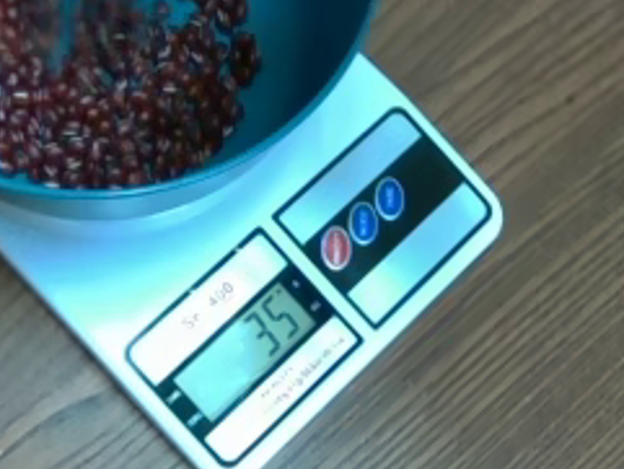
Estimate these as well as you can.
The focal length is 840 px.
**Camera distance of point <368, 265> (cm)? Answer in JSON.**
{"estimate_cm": 31.2}

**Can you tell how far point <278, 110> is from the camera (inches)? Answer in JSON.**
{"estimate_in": 11.2}

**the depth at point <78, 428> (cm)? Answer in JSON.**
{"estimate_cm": 28.9}

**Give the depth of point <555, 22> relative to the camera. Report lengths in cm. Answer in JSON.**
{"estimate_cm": 38.4}

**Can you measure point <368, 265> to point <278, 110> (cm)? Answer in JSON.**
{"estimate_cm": 6.7}

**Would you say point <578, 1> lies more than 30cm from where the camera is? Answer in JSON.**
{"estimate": true}

